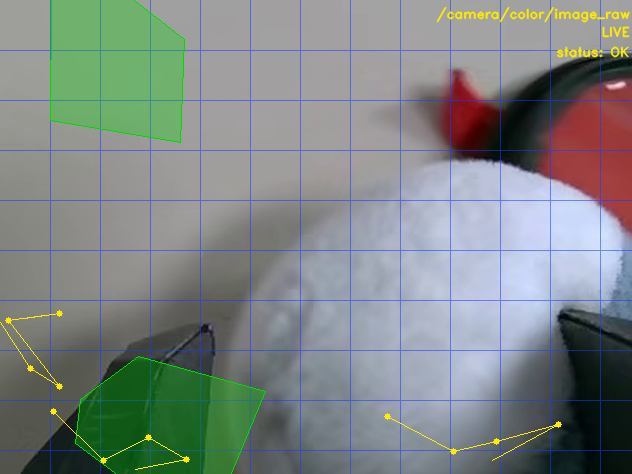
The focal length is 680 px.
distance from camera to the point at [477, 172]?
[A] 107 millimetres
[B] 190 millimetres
A
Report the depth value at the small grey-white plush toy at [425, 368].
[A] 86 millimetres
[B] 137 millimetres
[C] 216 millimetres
A
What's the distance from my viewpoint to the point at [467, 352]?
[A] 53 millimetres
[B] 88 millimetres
B
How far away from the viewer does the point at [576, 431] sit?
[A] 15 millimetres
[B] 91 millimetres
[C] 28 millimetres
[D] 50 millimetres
B
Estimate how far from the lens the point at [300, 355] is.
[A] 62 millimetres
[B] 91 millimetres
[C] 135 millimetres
B
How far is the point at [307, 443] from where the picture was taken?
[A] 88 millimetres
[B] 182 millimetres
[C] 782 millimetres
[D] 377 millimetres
A
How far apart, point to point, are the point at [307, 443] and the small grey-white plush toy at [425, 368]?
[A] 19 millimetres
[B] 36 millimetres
A
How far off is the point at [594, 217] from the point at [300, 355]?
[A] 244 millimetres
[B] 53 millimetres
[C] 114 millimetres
B
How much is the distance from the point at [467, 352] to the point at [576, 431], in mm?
20 millimetres
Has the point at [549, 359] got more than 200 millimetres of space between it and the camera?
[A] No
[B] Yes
A
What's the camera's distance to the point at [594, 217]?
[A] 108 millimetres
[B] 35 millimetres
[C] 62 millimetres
A
